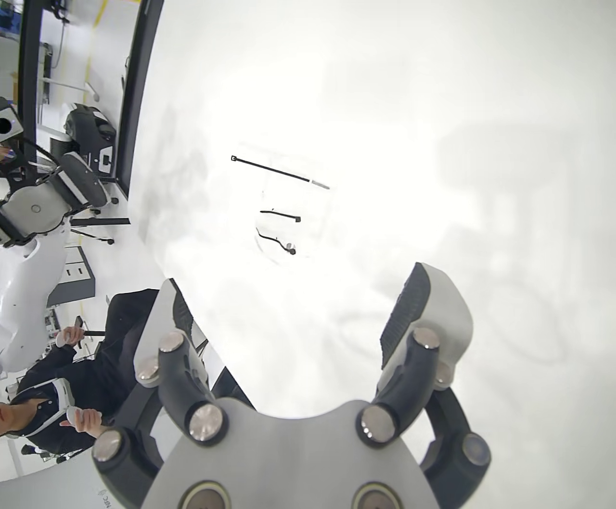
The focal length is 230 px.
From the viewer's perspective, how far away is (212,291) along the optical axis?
1.171 feet

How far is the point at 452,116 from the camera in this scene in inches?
5.97

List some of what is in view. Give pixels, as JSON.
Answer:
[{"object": "long zip tie", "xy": [274, 170]}]

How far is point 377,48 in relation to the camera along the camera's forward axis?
0.172 m

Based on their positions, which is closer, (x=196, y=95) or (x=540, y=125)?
(x=540, y=125)

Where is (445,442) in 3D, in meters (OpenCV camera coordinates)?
(0.043, 0.058, 0.066)

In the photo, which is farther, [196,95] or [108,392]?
[108,392]

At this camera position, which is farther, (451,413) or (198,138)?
(198,138)

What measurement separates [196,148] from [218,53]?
12.3 centimetres

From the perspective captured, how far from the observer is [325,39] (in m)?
0.196

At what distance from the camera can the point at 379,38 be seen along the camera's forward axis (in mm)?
170

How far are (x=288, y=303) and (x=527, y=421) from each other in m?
0.220

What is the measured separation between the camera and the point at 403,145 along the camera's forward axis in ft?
0.567

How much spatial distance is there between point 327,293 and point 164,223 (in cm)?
34.9

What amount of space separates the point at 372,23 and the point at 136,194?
519 mm

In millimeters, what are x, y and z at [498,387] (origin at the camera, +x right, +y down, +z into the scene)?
(139, 98, 156)

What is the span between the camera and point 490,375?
0.159m

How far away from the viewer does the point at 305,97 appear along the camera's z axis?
0.215 m
